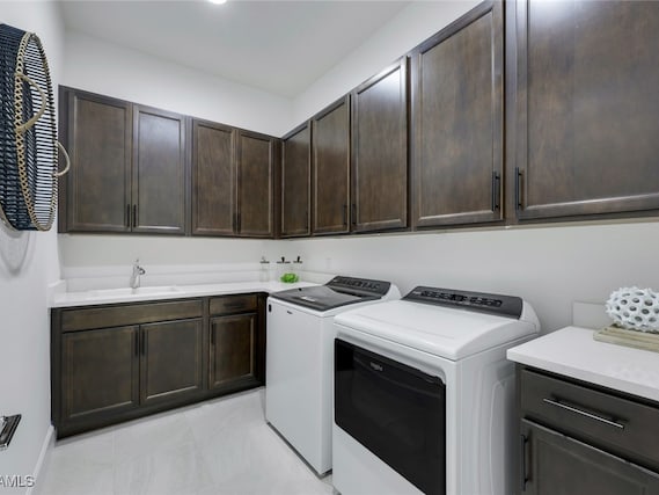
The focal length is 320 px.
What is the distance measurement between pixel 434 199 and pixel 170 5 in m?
2.33

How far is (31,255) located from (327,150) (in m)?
1.93

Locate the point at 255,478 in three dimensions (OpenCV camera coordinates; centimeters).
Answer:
(-43, 133, 181)

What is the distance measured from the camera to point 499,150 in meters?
1.40

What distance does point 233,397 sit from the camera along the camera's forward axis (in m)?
2.75

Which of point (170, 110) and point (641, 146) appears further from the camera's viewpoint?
point (170, 110)

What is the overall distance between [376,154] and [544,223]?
1055mm

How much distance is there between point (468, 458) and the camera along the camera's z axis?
1.17 metres

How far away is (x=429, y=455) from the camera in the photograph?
122cm

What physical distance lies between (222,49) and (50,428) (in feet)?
10.3

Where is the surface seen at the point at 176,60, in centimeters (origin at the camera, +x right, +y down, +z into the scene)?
(-144, -175, 294)

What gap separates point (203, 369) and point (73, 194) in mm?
1653

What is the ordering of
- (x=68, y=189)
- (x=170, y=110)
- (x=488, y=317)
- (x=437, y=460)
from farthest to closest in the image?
(x=170, y=110) → (x=68, y=189) → (x=488, y=317) → (x=437, y=460)

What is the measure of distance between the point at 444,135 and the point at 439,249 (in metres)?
0.75

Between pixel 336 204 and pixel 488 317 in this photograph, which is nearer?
pixel 488 317

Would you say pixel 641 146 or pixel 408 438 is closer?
pixel 641 146

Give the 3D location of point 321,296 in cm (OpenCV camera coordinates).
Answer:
(-6, 33, 217)

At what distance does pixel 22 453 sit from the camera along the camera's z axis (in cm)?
144

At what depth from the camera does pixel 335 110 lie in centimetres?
240

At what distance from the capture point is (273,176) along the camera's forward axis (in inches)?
128

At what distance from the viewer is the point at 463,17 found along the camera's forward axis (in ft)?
5.06

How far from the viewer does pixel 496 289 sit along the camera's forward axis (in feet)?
5.80

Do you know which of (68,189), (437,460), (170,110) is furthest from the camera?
(170,110)
